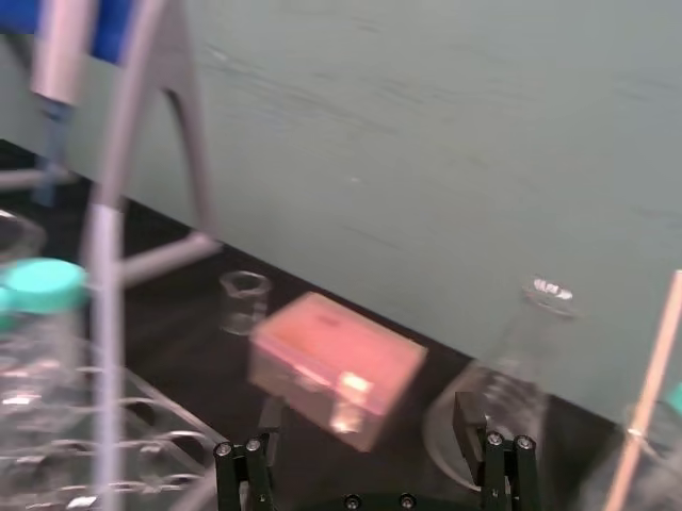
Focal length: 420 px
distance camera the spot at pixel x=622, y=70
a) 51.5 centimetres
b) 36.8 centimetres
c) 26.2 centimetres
a) 51.5 centimetres
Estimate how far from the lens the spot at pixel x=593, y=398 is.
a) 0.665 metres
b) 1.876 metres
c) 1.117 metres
a) 0.665 metres
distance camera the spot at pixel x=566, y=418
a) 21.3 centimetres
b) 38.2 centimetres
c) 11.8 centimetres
b) 38.2 centimetres
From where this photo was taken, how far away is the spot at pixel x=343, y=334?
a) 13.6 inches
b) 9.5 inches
a) 13.6 inches
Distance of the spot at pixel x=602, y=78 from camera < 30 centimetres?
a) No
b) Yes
a) No
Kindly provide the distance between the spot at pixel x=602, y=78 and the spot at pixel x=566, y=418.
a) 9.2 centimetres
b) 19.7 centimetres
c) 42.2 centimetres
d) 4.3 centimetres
c) 42.2 centimetres
